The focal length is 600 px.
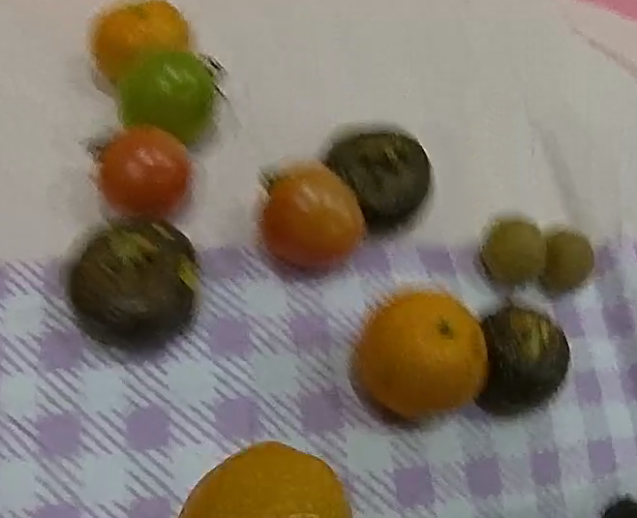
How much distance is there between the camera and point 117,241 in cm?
16.6

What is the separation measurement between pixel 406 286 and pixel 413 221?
3.0cm

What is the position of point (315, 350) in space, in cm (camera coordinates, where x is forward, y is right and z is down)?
(18.4, -0.1, 2.8)

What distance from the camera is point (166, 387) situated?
16.7 centimetres

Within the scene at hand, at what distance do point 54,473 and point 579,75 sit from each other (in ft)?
1.089

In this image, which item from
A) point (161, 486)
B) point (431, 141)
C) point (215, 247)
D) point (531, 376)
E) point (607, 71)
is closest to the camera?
point (161, 486)

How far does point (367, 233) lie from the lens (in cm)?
21.4

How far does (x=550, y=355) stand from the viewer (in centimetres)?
18.0

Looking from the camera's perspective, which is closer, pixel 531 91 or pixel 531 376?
pixel 531 376

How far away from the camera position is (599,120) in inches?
11.75

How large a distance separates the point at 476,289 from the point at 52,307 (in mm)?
145

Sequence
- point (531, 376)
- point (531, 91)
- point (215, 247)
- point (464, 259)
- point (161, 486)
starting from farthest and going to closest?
1. point (531, 91)
2. point (464, 259)
3. point (215, 247)
4. point (531, 376)
5. point (161, 486)

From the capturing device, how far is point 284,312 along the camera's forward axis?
0.621ft

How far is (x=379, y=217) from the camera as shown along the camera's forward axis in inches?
8.03

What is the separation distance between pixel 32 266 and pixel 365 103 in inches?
5.97

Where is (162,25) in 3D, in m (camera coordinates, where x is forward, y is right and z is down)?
(0.216, -0.057, -0.094)

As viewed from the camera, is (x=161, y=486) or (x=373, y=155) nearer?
(x=161, y=486)

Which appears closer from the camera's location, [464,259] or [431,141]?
[464,259]

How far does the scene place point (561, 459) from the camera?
18.5 cm

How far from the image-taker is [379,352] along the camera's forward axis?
0.549 feet

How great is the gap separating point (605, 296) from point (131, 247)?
0.183 m

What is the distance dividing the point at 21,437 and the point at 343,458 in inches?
3.71

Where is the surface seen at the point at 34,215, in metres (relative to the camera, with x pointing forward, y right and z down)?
(0.190, -0.096, -0.019)
